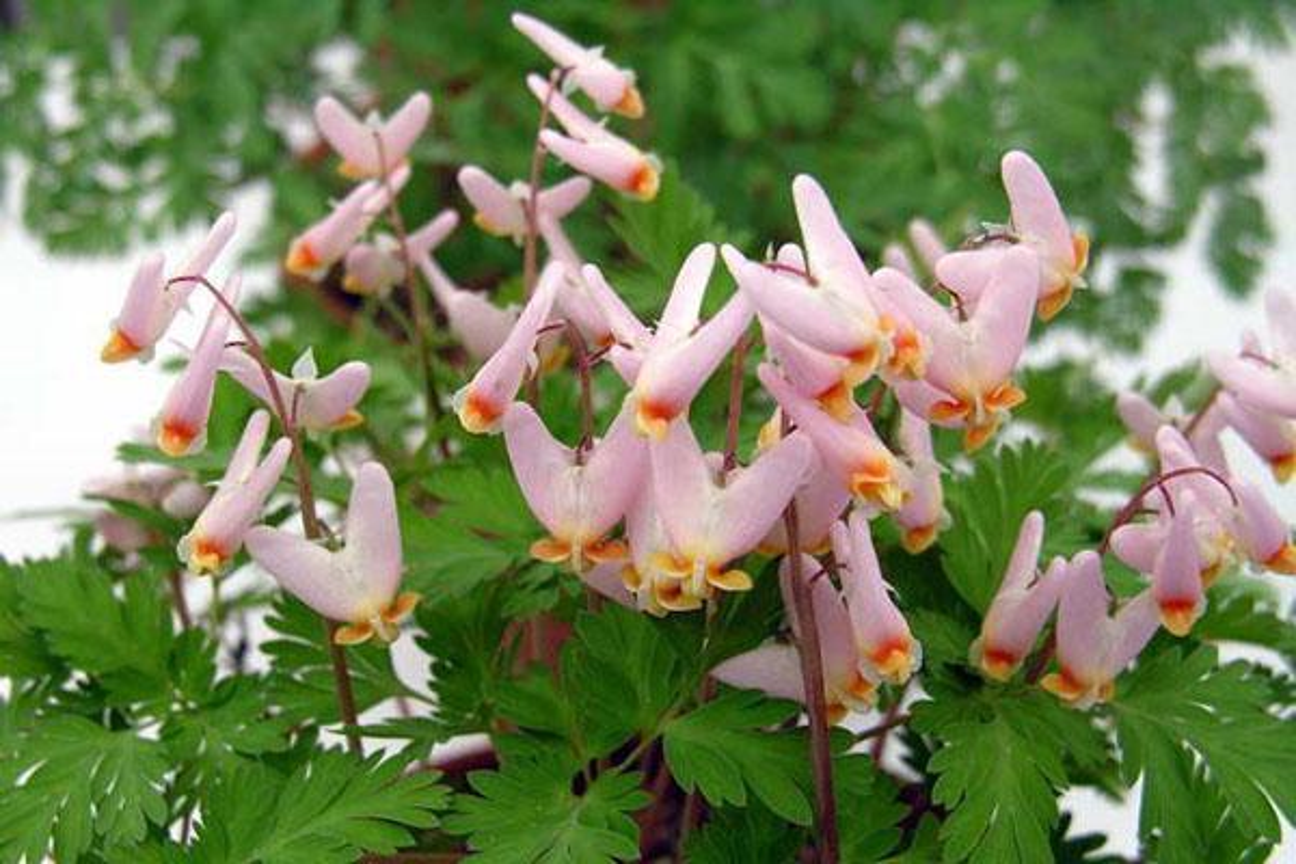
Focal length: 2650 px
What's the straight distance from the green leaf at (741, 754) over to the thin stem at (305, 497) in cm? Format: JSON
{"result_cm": 5}
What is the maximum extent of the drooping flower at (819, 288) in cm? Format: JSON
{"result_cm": 2}
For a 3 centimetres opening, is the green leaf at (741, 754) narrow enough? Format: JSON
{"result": true}
